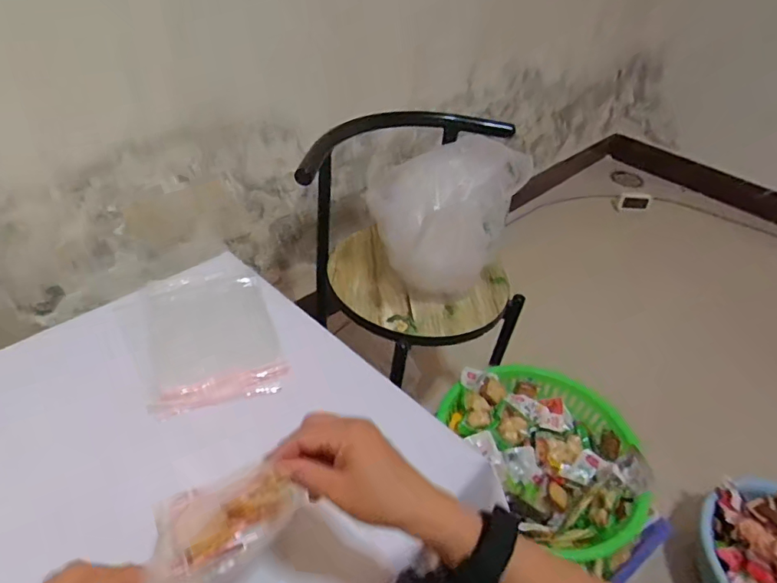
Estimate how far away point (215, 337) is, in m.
0.751
